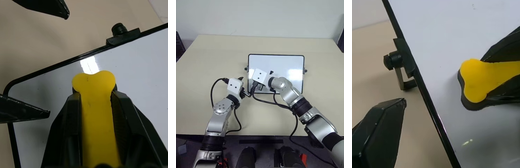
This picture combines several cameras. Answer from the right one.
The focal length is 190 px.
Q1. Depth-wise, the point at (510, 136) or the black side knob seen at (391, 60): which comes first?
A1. the point at (510, 136)

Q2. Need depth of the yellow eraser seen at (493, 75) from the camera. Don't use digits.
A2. thirteen centimetres

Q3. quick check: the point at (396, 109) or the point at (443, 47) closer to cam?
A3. the point at (396, 109)

